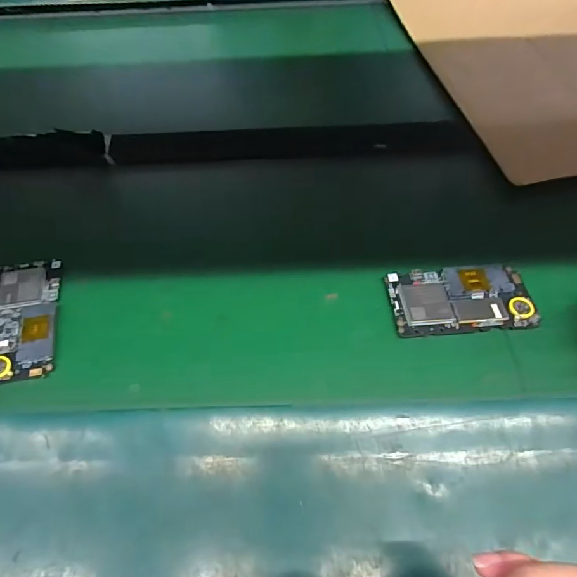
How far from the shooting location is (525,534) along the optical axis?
0.311 meters

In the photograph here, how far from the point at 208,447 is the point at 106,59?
0.664 meters

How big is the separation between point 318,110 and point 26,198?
454 mm

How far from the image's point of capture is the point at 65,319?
1.265 feet

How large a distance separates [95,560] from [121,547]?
0.019 m

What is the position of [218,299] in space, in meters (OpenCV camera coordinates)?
(-0.071, 0.012, 0.429)

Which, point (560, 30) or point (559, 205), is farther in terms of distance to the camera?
point (560, 30)

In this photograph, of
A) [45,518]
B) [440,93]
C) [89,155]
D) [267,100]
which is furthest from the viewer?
[267,100]

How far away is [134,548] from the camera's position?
11.48 inches

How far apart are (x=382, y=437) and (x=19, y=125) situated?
28.92 inches

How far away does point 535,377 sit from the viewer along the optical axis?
38.1 centimetres

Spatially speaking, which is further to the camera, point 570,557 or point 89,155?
point 89,155

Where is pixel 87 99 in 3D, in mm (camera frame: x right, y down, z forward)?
(-334, -310, 711)

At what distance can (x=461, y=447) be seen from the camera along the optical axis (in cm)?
33.5

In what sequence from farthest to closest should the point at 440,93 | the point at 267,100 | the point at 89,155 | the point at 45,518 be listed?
1. the point at 267,100
2. the point at 440,93
3. the point at 89,155
4. the point at 45,518

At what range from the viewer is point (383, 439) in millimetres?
334

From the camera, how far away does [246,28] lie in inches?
28.46

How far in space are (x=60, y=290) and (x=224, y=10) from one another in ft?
1.838

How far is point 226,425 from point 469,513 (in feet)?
0.606

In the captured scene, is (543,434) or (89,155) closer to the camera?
(543,434)

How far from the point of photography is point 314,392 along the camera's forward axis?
39.6cm

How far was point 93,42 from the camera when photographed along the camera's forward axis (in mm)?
708

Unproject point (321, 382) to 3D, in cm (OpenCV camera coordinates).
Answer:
(2.8, 8.8, 40.2)
